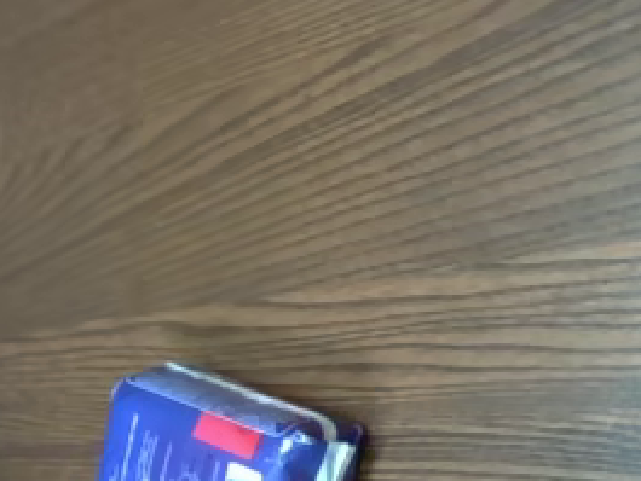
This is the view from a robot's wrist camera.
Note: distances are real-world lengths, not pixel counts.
[request] I'd like to know the distance between the point at (59,59) and the point at (240,151). Tell me briefly.
[reply] It's about 0.192 meters.
[request] what's the real distance the point at (272,400) to the point at (390,39)
Tell me briefly.
[reply] approx 0.183 meters
[request] How far off is the point at (126,47) from whoever took this picture? Tell me briefly.
[reply] About 0.522 meters.
[request] What's the distance from my viewpoint to the point at (240,151)? Tell me briefly.
[reply] Estimated at 0.445 meters.
[request] Tell me which of the point at (156,356) and the point at (59,59) is more distant from the lens. Tell me briefly.
[reply] The point at (59,59), I'd say.
[request] What is the depth separation between the point at (272,400) and the point at (124,230), the farther of the two? Tell me briefly.
[reply] About 0.126 meters.
